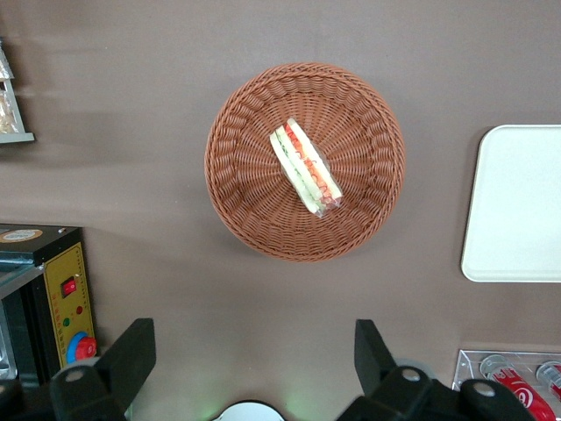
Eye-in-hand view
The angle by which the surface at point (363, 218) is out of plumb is 32 degrees.
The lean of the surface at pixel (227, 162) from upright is 31 degrees.
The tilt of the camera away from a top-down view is 16 degrees.
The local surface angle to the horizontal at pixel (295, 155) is 44 degrees.
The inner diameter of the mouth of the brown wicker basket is 27 centimetres.
